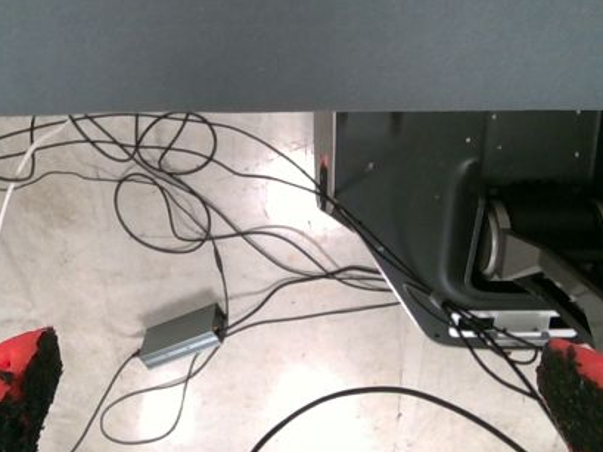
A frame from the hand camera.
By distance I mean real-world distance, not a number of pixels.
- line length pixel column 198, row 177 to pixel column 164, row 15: 43.7 inches
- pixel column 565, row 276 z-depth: 28.4 inches
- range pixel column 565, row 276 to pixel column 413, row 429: 44.5 inches
